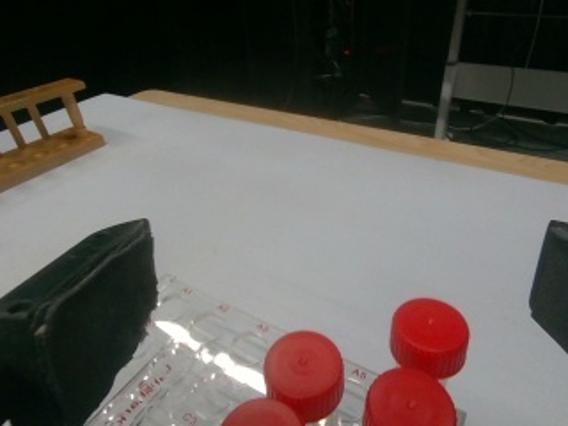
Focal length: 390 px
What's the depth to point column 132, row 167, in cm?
47.1 centimeters
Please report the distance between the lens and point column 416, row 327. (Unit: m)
0.106 meters
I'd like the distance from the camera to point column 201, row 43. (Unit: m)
1.656 meters
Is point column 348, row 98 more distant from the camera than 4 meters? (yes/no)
no
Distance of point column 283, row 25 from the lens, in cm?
151.5 centimeters
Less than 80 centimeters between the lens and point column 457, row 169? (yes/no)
yes
